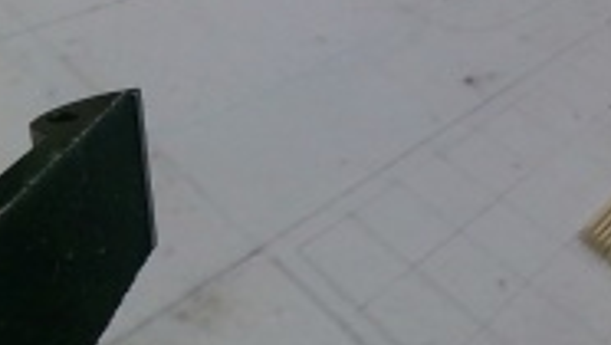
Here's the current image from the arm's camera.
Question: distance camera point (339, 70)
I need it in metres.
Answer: about 0.250 metres

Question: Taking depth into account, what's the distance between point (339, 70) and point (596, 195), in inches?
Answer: about 3.8 inches

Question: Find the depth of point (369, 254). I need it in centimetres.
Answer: about 19.2 centimetres

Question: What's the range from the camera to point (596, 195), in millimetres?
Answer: about 213 millimetres

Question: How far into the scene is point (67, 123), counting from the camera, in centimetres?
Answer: about 8.8 centimetres

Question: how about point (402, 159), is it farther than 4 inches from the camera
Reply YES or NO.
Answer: YES

